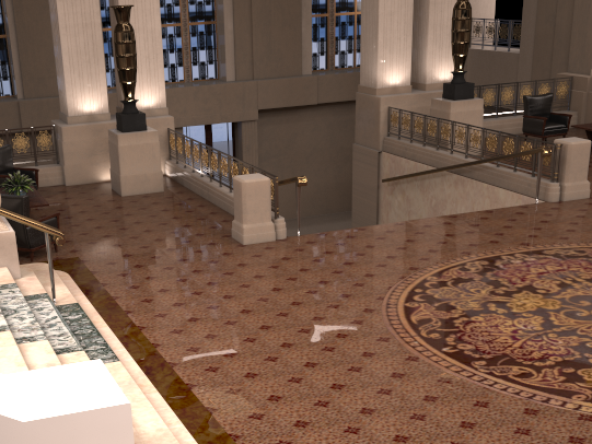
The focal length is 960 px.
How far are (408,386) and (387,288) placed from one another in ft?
8.80

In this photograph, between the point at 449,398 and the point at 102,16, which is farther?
the point at 102,16

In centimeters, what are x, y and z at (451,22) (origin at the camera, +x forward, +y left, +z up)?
(1912, -283, 359)

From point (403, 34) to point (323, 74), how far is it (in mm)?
6740

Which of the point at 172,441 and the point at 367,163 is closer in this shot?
the point at 172,441

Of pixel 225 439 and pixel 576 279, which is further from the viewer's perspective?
pixel 576 279

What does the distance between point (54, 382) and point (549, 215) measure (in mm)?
9009

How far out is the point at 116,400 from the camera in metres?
5.84

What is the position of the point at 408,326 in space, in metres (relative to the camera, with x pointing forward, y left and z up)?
(9.46, -1.10, -1.01)

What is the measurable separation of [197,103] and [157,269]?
1304 centimetres

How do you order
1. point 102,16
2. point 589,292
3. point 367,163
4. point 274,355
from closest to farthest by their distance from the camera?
point 274,355 < point 589,292 < point 367,163 < point 102,16

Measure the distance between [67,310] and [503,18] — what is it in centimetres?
2113

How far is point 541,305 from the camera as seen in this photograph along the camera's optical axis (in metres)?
9.99

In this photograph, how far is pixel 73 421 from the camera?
5683mm

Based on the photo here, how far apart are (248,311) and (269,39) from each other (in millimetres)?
15813

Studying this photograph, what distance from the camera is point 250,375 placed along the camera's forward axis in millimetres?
8293

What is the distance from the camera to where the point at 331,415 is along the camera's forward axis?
7.49 metres

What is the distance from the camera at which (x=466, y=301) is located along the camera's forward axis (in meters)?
10.2

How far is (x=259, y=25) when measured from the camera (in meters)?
24.7

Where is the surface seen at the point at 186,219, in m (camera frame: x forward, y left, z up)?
(13.94, 1.56, 0.04)

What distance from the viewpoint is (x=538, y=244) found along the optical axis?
12199mm

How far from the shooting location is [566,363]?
8.48 metres

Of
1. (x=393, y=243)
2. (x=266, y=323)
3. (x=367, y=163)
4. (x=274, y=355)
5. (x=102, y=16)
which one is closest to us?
(x=274, y=355)
